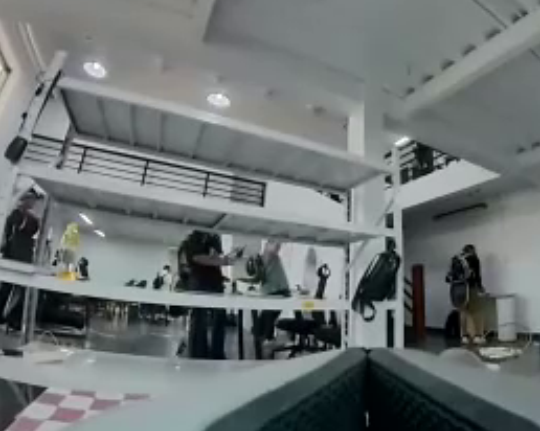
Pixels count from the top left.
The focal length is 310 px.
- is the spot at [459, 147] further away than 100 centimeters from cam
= yes
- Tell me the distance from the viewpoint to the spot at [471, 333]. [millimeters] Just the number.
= 4145
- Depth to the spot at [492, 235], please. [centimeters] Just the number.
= 457.0
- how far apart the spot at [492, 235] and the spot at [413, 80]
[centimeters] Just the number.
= 364.7
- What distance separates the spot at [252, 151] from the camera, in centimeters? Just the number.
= 196.0
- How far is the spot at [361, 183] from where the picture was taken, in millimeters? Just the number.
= 2288
